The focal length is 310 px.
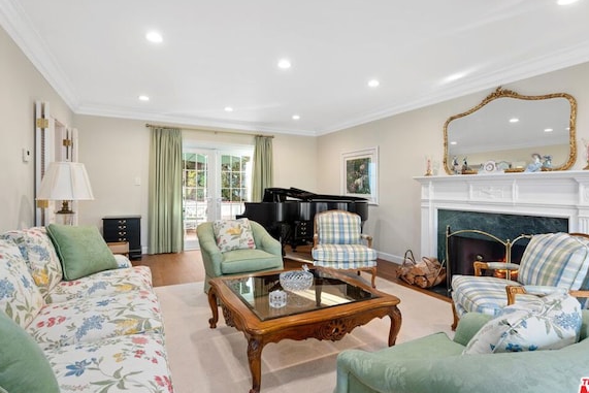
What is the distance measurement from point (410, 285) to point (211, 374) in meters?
2.81

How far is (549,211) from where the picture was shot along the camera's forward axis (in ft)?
10.4

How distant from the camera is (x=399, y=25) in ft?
8.52

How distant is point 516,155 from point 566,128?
0.50m

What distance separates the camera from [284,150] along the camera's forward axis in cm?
688

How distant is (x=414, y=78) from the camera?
385 centimetres

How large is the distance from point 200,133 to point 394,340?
5.12 m

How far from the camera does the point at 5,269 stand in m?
1.64

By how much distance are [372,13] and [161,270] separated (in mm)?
4247

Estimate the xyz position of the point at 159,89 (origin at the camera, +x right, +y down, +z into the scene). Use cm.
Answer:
(-186, -148, 431)

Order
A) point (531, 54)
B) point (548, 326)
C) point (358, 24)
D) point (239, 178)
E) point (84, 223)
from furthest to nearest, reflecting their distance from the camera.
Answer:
point (239, 178) → point (84, 223) → point (531, 54) → point (358, 24) → point (548, 326)

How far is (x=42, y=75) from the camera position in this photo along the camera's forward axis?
3391 millimetres

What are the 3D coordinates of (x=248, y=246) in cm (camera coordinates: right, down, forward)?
(-54, 58, 367)

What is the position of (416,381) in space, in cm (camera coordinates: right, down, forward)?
(33, 51, 86)

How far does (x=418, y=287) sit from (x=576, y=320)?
10.2ft

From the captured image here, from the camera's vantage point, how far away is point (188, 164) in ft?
20.3

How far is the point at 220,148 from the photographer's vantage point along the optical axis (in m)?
6.39

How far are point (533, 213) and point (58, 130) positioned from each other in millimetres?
5956

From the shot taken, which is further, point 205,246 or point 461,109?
point 461,109

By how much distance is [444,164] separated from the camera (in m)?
4.28

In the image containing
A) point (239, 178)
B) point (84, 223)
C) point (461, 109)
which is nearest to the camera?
point (461, 109)

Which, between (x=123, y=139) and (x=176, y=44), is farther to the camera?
(x=123, y=139)

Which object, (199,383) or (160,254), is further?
(160,254)
